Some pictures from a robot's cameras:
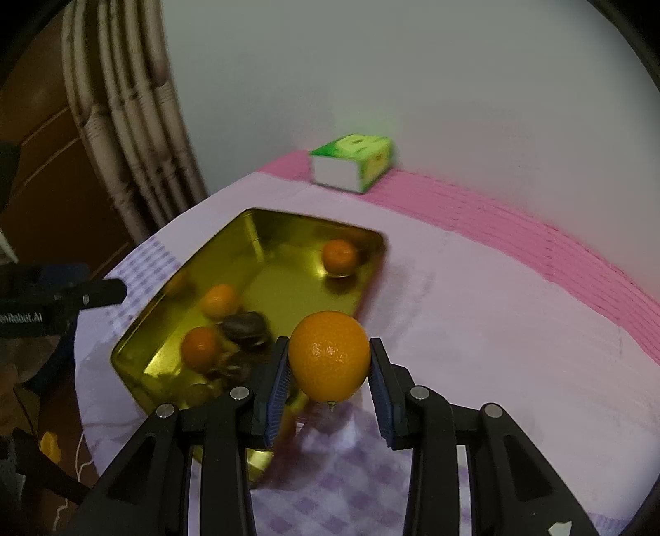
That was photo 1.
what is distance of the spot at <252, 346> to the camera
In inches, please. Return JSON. {"result_in": 7.9}
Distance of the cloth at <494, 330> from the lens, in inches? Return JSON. {"result_in": 7.9}
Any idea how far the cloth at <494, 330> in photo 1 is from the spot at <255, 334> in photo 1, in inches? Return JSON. {"result_in": 8.5}
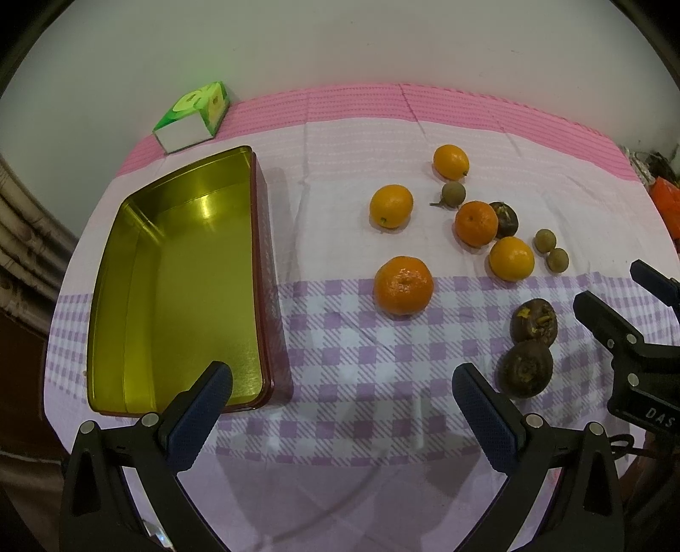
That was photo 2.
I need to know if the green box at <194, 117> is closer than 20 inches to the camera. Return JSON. {"result": true}
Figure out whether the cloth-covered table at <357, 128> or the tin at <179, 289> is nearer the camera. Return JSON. {"result": "tin"}
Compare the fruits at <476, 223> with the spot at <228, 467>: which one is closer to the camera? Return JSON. {"result": "spot at <228, 467>"}
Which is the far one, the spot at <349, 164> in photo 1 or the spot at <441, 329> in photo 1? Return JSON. {"result": "spot at <349, 164> in photo 1"}
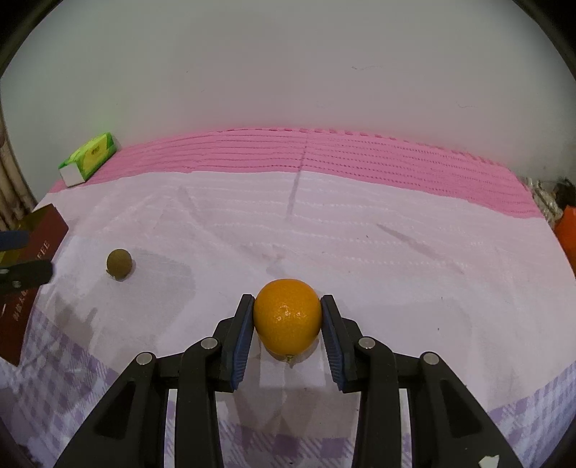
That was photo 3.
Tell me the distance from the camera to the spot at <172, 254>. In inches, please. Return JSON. {"result_in": 6.8}
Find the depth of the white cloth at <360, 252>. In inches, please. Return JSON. {"result_in": 6.7}
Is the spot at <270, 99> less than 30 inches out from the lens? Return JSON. {"result": true}
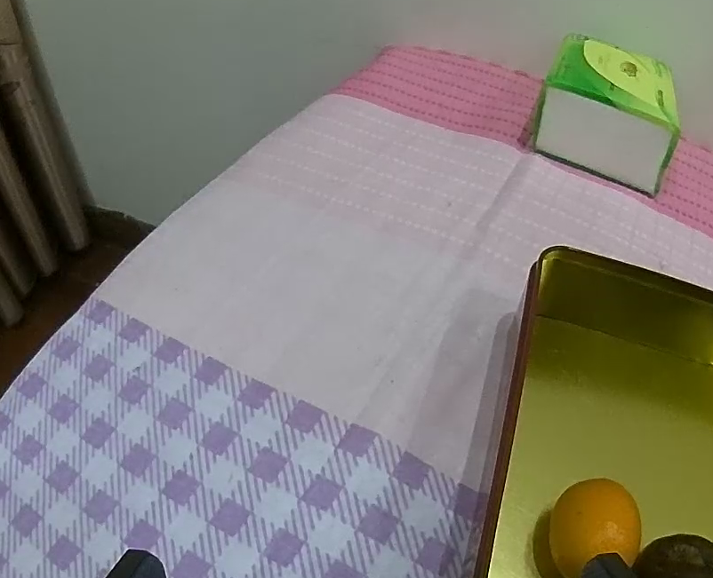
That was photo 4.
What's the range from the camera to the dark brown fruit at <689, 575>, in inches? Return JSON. {"result_in": 5.8}
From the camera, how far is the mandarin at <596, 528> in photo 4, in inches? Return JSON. {"result_in": 6.4}
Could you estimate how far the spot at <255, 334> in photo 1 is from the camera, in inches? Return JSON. {"result_in": 7.7}
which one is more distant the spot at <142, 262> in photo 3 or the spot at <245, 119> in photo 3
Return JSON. {"result": "spot at <245, 119> in photo 3"}
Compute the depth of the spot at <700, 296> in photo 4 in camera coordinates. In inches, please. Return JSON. {"result_in": 8.7}
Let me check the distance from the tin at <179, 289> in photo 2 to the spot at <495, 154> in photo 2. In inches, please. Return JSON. {"result_in": 15.7}
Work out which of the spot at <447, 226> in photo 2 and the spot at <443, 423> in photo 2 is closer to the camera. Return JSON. {"result": "spot at <443, 423> in photo 2"}
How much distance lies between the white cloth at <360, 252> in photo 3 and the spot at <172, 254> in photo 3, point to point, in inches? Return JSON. {"result_in": 6.2}
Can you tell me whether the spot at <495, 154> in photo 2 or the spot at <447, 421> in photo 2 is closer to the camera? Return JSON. {"result": "spot at <447, 421> in photo 2"}
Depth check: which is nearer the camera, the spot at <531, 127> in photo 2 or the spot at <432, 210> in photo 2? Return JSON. {"result": "spot at <432, 210> in photo 2"}
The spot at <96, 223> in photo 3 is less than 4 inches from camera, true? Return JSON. {"result": false}
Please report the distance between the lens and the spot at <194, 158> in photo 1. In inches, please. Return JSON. {"result_in": 36.3}
